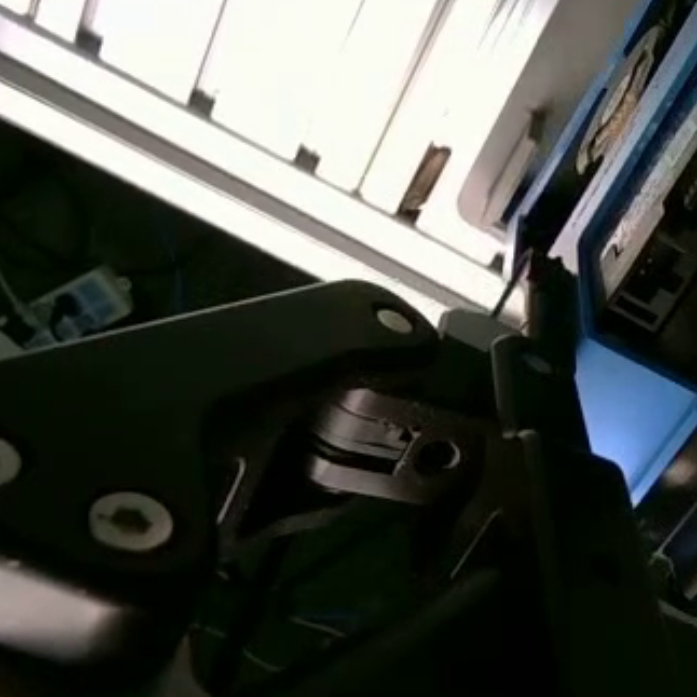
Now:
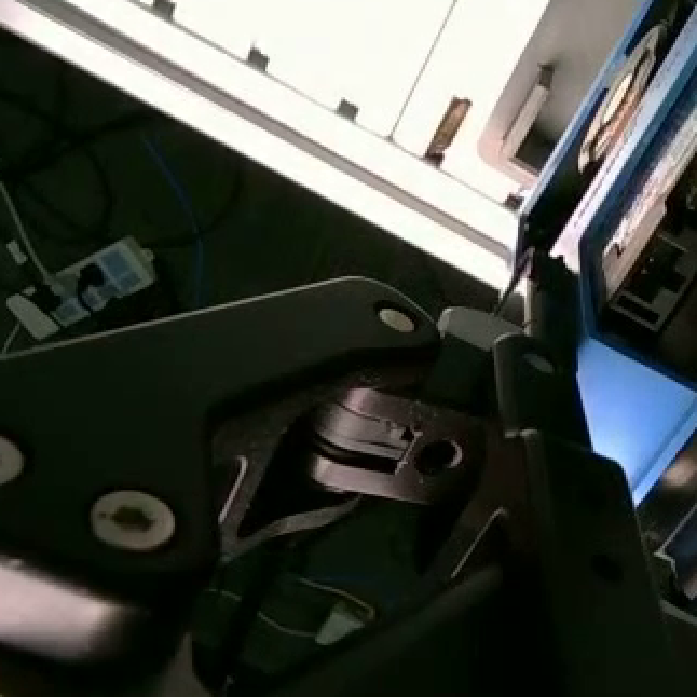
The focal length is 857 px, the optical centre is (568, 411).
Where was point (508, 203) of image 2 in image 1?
[494, 266]
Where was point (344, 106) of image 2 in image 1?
[302, 155]
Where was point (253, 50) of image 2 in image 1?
[195, 92]
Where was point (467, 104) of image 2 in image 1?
[445, 154]
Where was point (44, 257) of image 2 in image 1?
[16, 287]
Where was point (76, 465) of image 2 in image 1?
on the gripper
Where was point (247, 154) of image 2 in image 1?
[190, 211]
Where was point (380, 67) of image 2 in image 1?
[344, 113]
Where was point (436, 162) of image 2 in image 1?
[411, 220]
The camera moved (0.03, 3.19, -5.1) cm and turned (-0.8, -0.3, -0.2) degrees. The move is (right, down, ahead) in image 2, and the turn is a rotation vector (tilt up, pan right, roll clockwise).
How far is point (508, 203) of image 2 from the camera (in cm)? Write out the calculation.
Same point in image 1: (494, 266)
Lens distortion: small
Without the rotation = (494, 266) rotated by (0.8, 0.3, 0.2) degrees = (499, 253)
Parallax in y = 253 − 203 = 50 px
Pixels from centre = 253 − 411 = -158 px
Depth = (focal length × move down − pixels from centre × move ahead) ÷ parallax = (857 × 3.19 − (-158) × (-5.1)) ÷ 50 = (2733.83 − 805.8) ÷ 50 = 1928.03 ÷ 50 = 38.6 cm
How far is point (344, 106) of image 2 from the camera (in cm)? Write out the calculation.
Same point in image 1: (302, 155)
Lens distortion: small
Without the rotation = (302, 155) rotated by (0.8, 0.3, 0.2) degrees = (307, 141)
Parallax in x = 307 − 344 = -37 px
Pixels from centre = 307 − 568 = -261 px
Depth = (focal length × move right − pixels from centre × move ahead) ÷ parallax = (857 × 0.03 − (-261) × (-5.1)) ÷ (-37) = (25.71 − 1331.1) ÷ (-37) = -1305.39 ÷ (-37) = 35.3 cm
